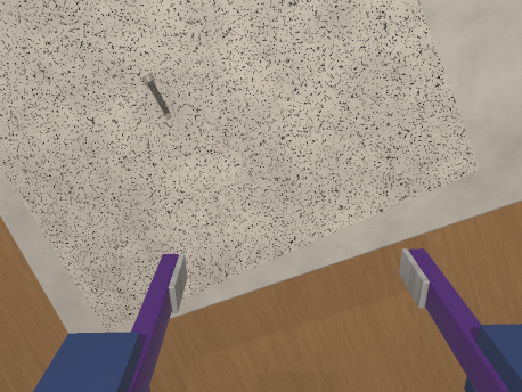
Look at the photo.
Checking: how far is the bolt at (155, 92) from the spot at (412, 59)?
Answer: approx 21.9 cm
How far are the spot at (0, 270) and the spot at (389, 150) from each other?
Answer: Somewhere around 154.7 cm.
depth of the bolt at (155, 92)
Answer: That's 33.0 cm.
